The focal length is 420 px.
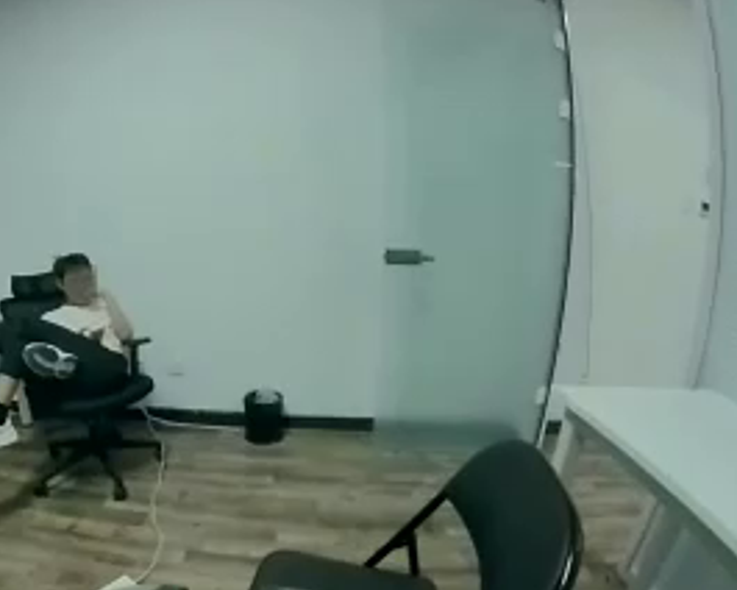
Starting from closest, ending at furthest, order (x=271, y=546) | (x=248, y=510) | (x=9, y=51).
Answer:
(x=271, y=546), (x=248, y=510), (x=9, y=51)

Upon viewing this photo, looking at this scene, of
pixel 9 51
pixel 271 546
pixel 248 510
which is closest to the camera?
pixel 271 546

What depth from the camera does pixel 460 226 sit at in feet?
7.08

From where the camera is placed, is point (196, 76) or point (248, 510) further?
point (196, 76)

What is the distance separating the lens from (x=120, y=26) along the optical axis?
193.6 cm

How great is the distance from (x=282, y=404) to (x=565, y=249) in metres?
1.67

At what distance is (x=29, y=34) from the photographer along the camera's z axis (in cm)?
184.3

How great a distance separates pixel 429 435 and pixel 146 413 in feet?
5.48

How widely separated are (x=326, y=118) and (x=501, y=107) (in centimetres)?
84.0

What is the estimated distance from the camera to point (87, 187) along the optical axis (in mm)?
1999

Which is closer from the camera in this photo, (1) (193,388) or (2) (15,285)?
(2) (15,285)

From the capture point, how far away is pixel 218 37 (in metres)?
2.02

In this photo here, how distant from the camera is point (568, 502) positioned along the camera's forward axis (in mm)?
535

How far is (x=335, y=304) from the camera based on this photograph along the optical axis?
88.47 inches

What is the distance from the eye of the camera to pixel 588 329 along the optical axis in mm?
2560

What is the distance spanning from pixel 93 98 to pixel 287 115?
3.579 feet

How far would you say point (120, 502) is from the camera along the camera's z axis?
4.680 feet

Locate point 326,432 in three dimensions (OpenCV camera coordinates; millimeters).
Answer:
(-217, 797, 2385)

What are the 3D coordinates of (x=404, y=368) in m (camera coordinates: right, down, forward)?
(0.193, 0.373, 2.222)

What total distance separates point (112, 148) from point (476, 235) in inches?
76.28

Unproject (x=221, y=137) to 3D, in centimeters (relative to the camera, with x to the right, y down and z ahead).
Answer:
(-70.7, -83.7, 207.5)

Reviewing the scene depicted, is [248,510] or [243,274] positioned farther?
[243,274]

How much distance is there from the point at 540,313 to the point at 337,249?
42.05 inches
